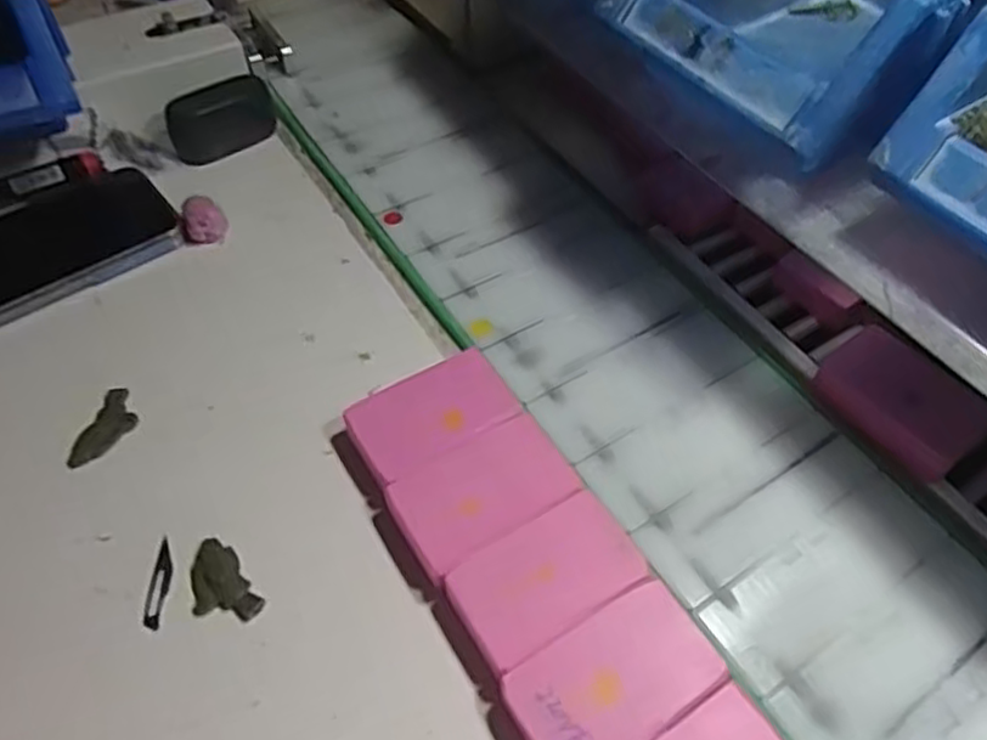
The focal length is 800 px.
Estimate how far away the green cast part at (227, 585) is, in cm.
30.5
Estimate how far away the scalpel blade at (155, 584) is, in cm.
30.6
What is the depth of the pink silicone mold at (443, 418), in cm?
35.0
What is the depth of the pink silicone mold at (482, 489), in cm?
32.6
